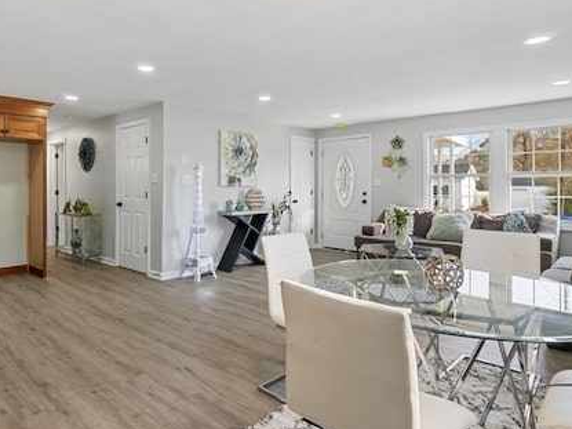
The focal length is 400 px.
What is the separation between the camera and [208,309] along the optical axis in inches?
155

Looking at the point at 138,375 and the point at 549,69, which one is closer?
the point at 138,375

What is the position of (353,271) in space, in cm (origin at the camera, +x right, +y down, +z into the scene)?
(42, 36, 271)

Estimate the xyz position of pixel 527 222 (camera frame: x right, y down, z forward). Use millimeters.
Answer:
(2935, 79, 5377)

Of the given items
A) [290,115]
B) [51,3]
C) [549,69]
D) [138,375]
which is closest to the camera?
[51,3]

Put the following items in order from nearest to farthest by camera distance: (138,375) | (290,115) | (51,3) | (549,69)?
(51,3)
(138,375)
(549,69)
(290,115)

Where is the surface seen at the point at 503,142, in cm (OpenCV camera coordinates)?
(298, -102, 592)

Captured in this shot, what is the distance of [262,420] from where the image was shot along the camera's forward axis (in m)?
2.15

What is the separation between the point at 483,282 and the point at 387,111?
397 cm

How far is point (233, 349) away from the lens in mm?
3027

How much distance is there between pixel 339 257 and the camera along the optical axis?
6.92 m

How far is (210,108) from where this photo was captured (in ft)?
17.8

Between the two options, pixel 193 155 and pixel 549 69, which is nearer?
pixel 549 69

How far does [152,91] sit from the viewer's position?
14.3ft

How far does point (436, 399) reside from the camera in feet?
5.03

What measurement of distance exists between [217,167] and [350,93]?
2125 millimetres

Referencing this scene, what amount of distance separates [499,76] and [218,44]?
2878 mm

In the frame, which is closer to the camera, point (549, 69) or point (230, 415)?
point (230, 415)

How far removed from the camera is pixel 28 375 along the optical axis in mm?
2475

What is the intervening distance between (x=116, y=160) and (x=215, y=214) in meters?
1.73

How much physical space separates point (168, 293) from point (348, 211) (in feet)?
13.2

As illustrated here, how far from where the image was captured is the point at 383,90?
461 centimetres

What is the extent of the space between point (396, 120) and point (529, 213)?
2.35 meters
